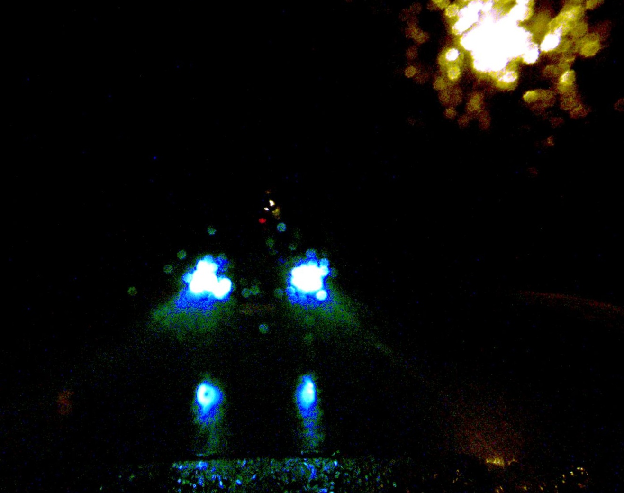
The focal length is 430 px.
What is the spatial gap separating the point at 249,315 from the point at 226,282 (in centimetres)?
59

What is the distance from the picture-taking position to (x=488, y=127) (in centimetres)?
1540

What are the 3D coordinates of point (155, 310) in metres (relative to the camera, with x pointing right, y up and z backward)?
(-3.24, -1.33, -8.62)

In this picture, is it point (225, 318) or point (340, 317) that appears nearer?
point (225, 318)

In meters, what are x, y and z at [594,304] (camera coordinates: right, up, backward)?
(5.68, -1.16, -9.68)

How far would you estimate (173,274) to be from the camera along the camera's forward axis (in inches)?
629

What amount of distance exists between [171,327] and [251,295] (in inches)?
92.3

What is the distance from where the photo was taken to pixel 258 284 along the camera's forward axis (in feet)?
19.1

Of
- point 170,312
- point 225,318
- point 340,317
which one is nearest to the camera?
point 225,318

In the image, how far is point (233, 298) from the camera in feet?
18.4

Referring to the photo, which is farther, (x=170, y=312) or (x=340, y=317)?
(x=170, y=312)

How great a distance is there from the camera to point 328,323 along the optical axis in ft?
25.0

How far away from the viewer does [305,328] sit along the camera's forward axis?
6.00 meters

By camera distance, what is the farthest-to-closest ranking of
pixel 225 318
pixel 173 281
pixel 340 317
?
pixel 173 281
pixel 340 317
pixel 225 318

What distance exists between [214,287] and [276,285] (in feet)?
2.78

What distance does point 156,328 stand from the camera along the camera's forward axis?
719 cm

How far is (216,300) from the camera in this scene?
5597mm

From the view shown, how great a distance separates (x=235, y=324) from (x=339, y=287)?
658 cm

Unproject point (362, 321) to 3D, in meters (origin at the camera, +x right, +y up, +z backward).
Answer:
(0.87, -1.32, -7.87)

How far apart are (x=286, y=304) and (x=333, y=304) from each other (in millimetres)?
3784

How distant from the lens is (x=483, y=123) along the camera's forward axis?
15.9 meters

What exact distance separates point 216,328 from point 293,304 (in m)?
1.10
